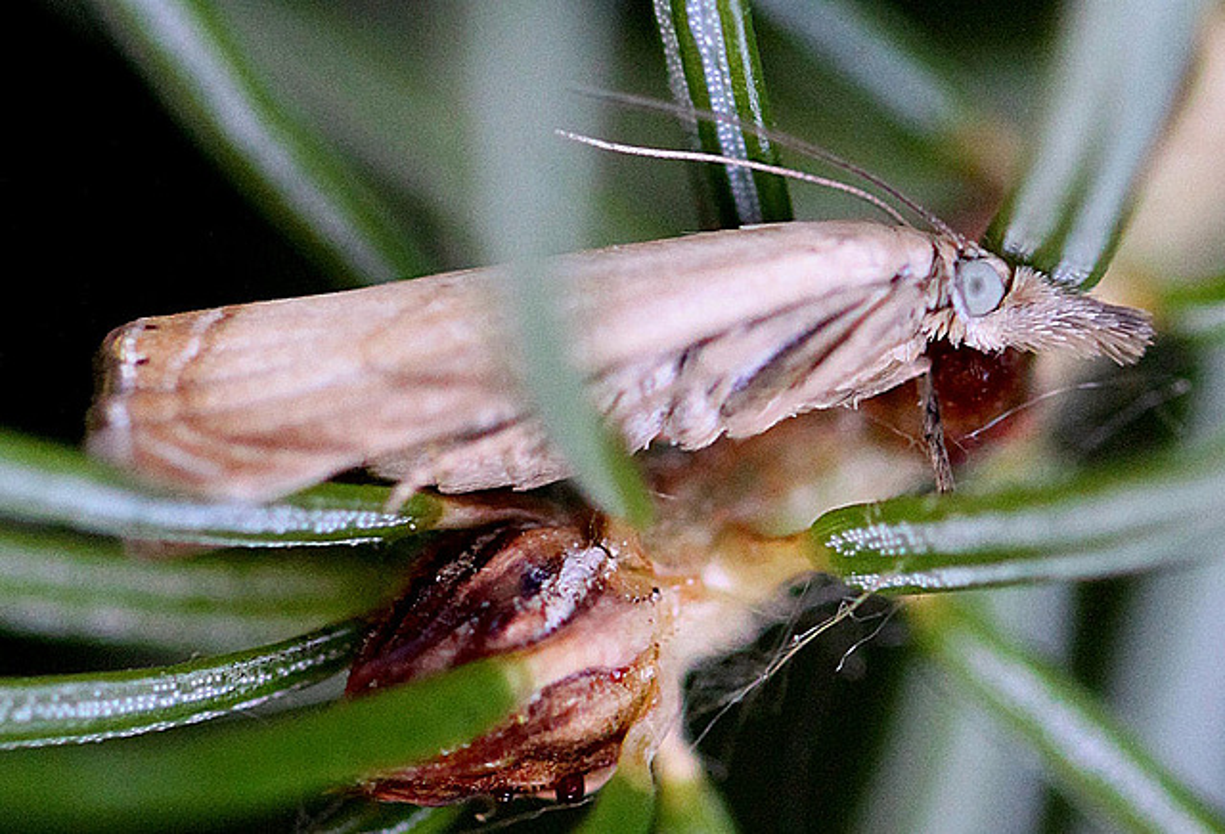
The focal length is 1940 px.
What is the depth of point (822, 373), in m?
0.024
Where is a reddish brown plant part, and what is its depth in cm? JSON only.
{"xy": [546, 626], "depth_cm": 2.1}
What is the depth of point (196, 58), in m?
0.022
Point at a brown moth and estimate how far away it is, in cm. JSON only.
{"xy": [632, 360], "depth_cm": 2.4}
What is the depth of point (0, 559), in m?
0.019
